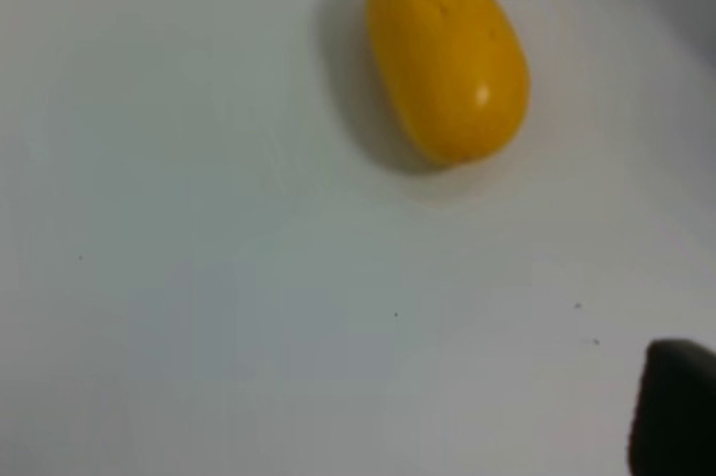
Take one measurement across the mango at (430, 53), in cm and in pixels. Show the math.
Physical size ~ 5.8 cm
Edge pixels: (380, 70), (512, 26)
Apparent size = sqrt((512 - 380)**2 + (70 - 26)**2) = 139 px
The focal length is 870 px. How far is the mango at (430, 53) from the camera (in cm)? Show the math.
Distance = focal length * physical size / apparent size = 870 * 5.8 / 139 = 36.3 cm
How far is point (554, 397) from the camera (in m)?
0.346
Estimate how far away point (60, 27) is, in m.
0.427
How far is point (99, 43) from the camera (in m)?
0.423
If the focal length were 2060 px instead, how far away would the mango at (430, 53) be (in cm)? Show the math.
Distance = focal length * physical size / apparent size = 2060 * 5.8 / 139 = 86.0 cm
